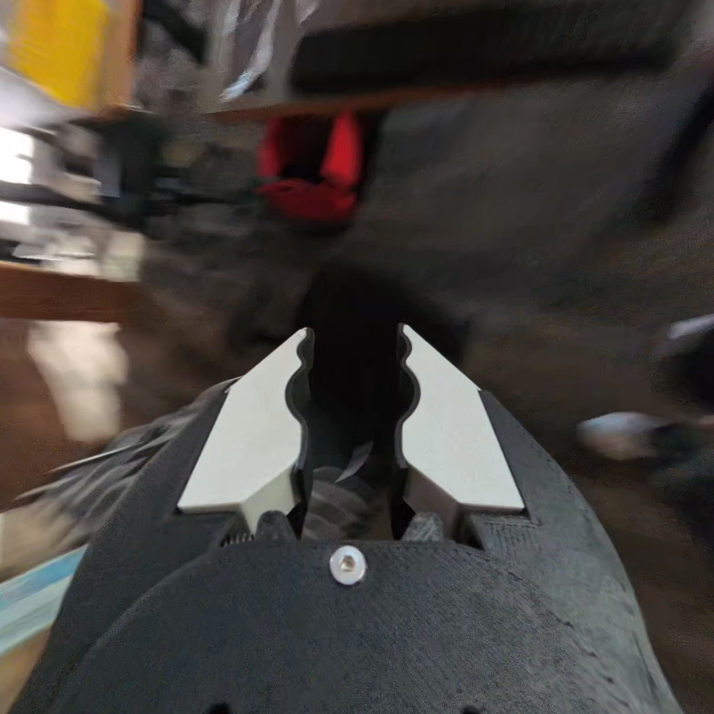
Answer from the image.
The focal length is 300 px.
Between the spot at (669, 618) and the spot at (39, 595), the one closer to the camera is the spot at (39, 595).
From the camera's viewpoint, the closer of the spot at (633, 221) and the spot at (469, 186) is the spot at (633, 221).
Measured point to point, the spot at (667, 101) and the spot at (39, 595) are sixty-nine inches apart.
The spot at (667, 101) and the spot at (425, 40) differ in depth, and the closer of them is the spot at (425, 40).
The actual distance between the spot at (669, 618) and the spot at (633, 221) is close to forty-eight inches.
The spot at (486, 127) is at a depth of forty-three inches.
